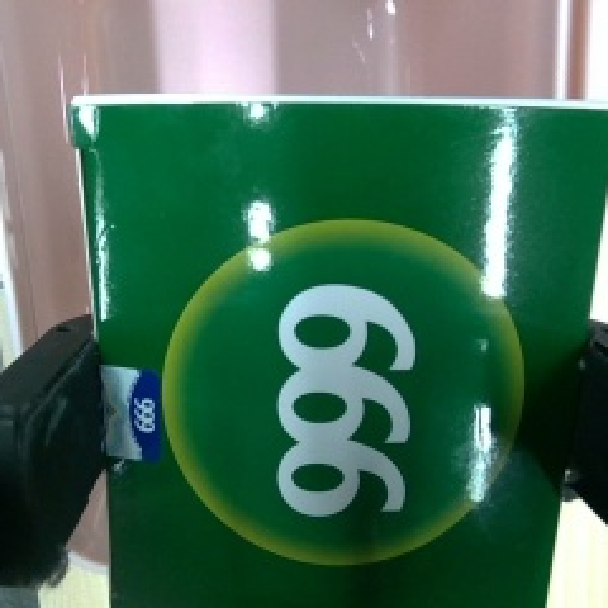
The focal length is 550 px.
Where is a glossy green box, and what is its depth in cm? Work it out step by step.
Location: (343, 244)
Edge pixels: (102, 352), (578, 352)
Apparent span = 578 - 102 = 476 px
Physical span ~ 7.1 cm
Distance from the camera = focal length * physical span / apparent span = 550 * 7.1 / 476 = 8.2 cm
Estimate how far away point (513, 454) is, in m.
0.083
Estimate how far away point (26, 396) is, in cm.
6.7
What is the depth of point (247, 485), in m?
0.084
